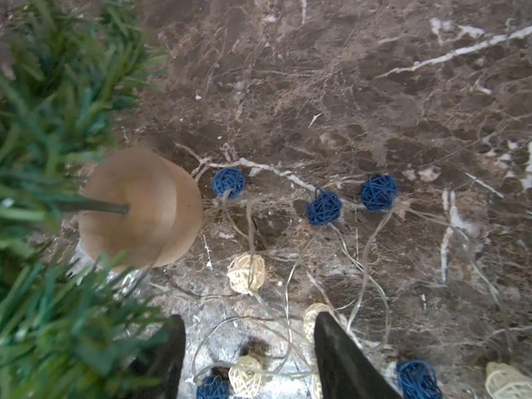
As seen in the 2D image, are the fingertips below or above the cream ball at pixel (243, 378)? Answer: Above.
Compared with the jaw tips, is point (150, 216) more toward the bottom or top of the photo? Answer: Top.
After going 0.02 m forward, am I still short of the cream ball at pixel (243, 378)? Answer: Yes.
